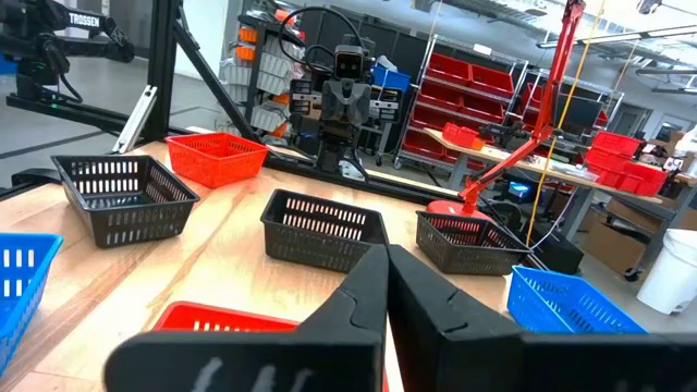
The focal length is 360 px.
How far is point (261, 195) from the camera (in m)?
0.59
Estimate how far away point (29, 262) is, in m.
0.27
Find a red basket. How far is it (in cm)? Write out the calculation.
Location: (216, 168)
Edge pixels: (172, 164), (265, 155)
Size in the image = √((265 − 172)² + (164 − 155)²) = 93 px
Actual size ≈ 15.4 cm
Distance = focal length × actual size ÷ size in the image = 360 × 15.4 ÷ 93 = 59.6 cm
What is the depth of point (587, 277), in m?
2.90
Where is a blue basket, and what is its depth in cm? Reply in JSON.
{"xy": [27, 249], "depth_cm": 26.5}
